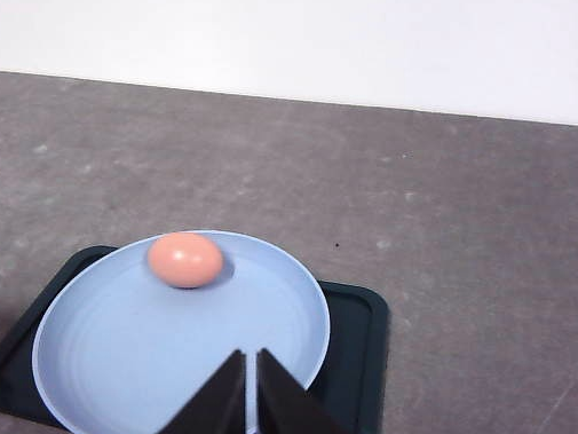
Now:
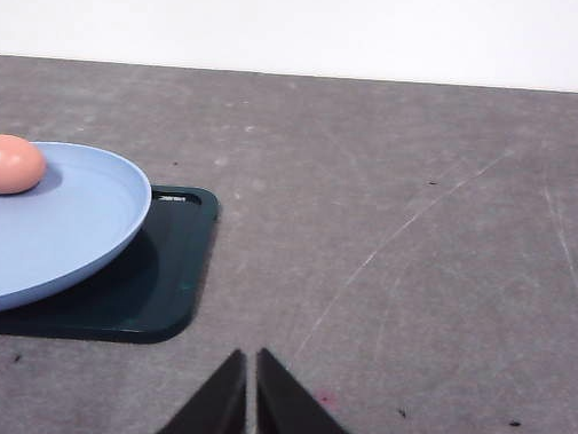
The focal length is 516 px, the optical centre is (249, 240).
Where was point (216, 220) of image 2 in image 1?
[387, 330]
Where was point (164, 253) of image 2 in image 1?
[339, 376]
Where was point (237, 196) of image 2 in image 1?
[405, 296]
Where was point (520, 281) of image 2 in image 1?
out of view
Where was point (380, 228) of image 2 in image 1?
[569, 357]
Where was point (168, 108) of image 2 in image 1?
[323, 163]
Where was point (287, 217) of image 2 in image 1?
[462, 331]
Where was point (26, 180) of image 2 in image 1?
[206, 279]
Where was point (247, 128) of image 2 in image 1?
[408, 195]
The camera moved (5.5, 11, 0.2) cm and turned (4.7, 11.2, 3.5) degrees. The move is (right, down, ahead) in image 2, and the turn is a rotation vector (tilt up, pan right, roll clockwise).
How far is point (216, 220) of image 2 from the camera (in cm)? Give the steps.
Same point in image 1: (387, 330)
Lens distortion: small
Without the rotation = (387, 330) rotated by (-4.7, -11.2, -3.5) degrees = (291, 365)
Disparity in y = 365 - 220 = 145 px
Pixels from centre = 365 - 240 = 125 px
Depth = (focal length × move down - pixels from centre × move ahead) / disparity = (516 × 11 - 125 × 0.2) / 145 = (5676 - 25) / 145 = 5651 / 145 = 39.0 cm
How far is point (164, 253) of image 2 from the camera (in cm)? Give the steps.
Same point in image 1: (339, 376)
Lens distortion: small
Without the rotation = (339, 376) rotated by (-4.7, -11.2, -3.5) degrees = (248, 417)
Disparity in y = 417 - 253 = 164 px
Pixels from centre = 417 - 240 = 177 px
Depth = (focal length × move down - pixels from centre × move ahead) / disparity = (516 × 11 - 177 × 0.2) / 164 = (5676 - 35.4) / 164 = 5640.6 / 164 = 34.4 cm
